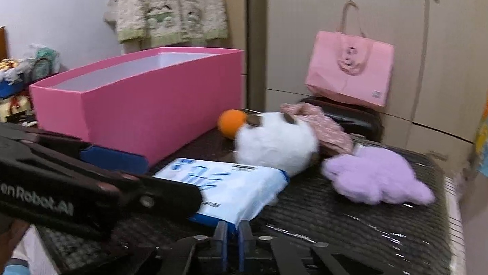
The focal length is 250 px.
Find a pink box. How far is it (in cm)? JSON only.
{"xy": [146, 103], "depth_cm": 25.2}
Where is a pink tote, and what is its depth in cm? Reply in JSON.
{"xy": [350, 69], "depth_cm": 81.3}
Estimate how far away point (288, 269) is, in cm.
7.2
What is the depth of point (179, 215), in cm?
12.7
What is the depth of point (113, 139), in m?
0.229
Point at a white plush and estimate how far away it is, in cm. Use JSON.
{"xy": [278, 144], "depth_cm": 23.4}
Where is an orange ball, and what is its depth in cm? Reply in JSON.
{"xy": [231, 119], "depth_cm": 32.7}
